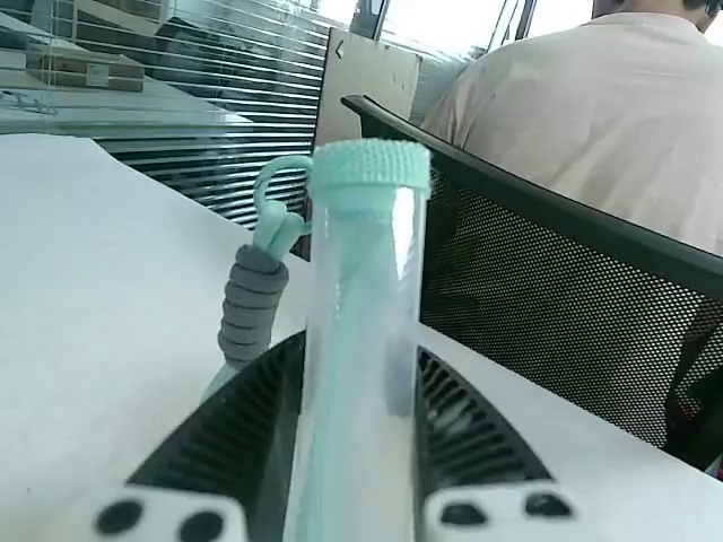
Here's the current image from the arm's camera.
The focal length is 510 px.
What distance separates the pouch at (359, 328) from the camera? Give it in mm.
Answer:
about 119 mm
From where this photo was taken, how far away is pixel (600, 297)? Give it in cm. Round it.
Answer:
about 52 cm
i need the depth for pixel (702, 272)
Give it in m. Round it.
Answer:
about 0.45 m
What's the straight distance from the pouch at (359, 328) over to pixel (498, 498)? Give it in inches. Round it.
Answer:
about 2 in
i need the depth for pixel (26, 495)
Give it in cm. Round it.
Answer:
about 24 cm
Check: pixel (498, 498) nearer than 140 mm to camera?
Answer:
yes
